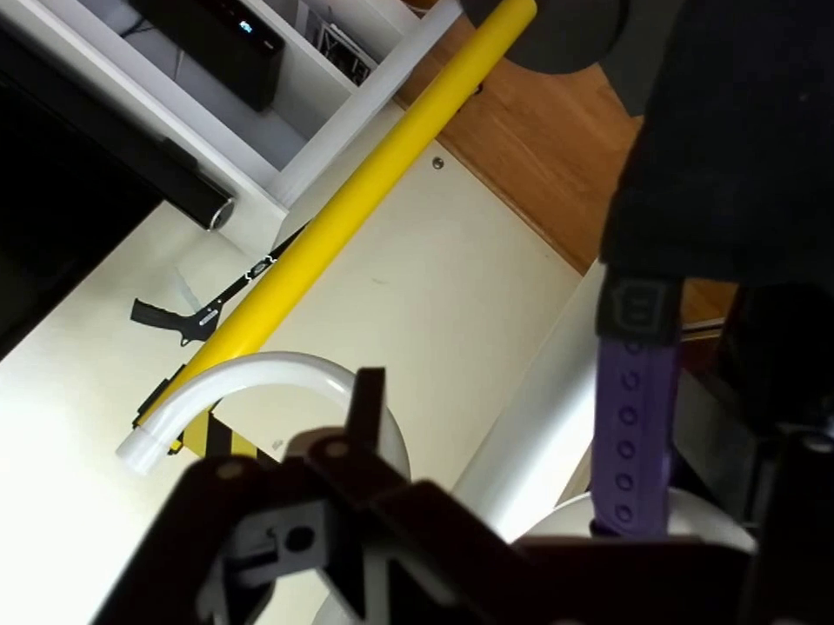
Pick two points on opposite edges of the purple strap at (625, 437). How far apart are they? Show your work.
Physical size ≈ 1.9 cm
Opposite edges: (594, 435), (671, 440)
Apparent size = √((671 - 594)² + (440 - 435)²) = 77 px
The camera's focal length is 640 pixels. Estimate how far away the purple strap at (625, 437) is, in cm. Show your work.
Depth = focal length × physical size / apparent size = 640 × 1.9 / 77 = 15.8 cm
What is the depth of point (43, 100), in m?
1.145
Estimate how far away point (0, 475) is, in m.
1.271
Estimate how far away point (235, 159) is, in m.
1.133
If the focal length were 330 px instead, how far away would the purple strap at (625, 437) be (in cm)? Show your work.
Depth = focal length × physical size / apparent size = 330 × 1.9 / 77 = 8.1 cm
